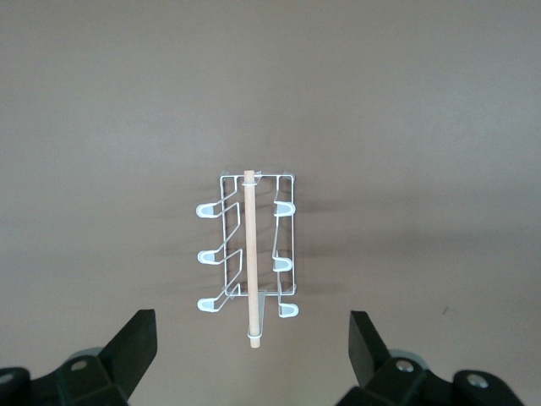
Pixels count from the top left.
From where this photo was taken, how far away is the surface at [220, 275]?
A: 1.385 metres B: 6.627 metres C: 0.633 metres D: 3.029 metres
C: 0.633 metres
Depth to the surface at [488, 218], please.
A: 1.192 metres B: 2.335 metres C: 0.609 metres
C: 0.609 metres
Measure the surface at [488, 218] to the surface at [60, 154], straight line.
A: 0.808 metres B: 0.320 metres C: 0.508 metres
A: 0.808 metres
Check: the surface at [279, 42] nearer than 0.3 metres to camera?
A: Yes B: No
B: No
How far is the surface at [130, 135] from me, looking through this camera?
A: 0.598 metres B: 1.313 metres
A: 0.598 metres
